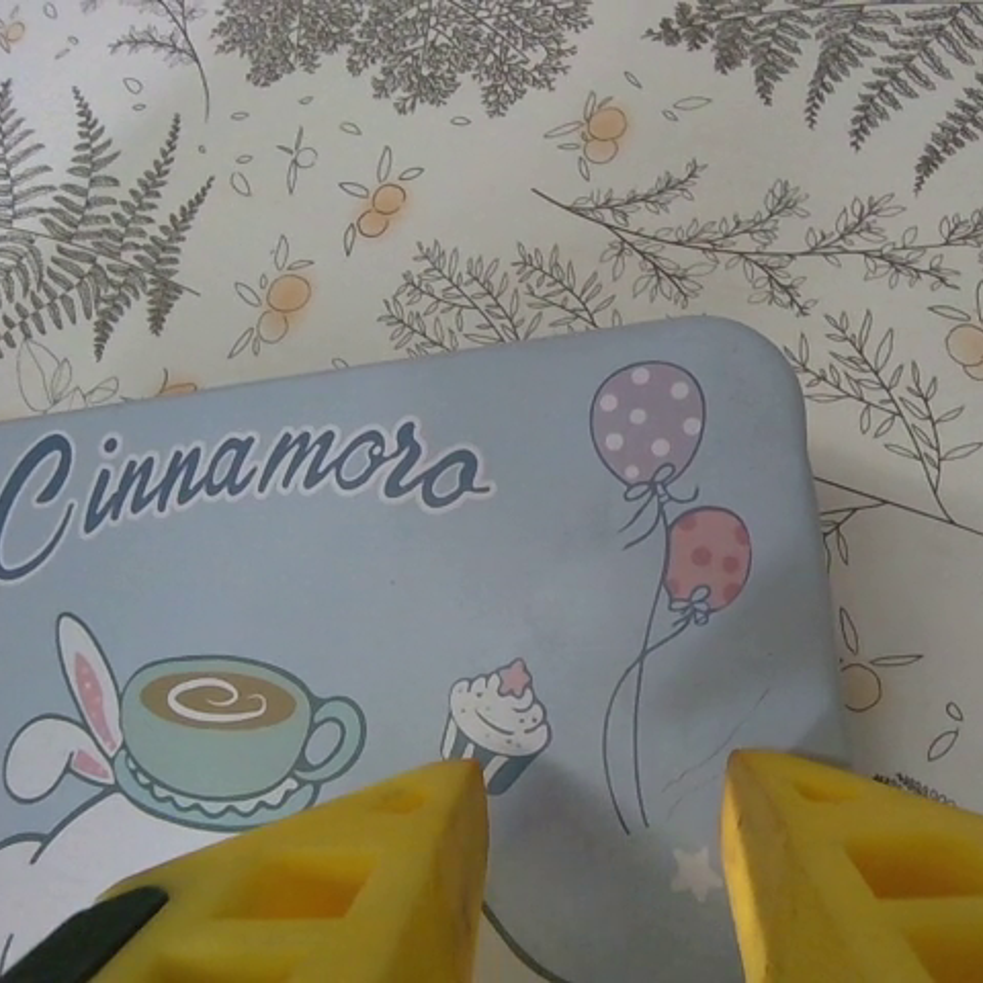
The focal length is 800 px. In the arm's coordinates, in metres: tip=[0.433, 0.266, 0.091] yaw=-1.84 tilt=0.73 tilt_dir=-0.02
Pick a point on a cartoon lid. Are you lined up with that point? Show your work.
Cartoon lid: at (533, 562)
Where the gripper would land if lowered vertically: (621, 789)
Gap right in the image ≈ -0.011 m
Gap up in the image ≈ 0.030 m
Image right, in the arm's axes = (cos(yaw), sin(yaw)) = (cos(-1.84), sin(-1.84)) = (-0.266, -0.964)
Image up, in the arm's axes = (-sin(yaw), cos(yaw)) = (0.964, -0.266)
Move = gap right × image right + gap up × image up = -0.011 × (-0.266, -0.964) + 0.030 × (0.964, -0.266) = (0.032, 0.003) m
New position = tip + move = (0.433, 0.266) + (0.032, 0.003) = (0.465, 0.269) m
Length of the move = √(0.032² + 0.003²) = 0.032 m
Lined up (within 0.02 m)? 0.032 ≥ 0.02, so no
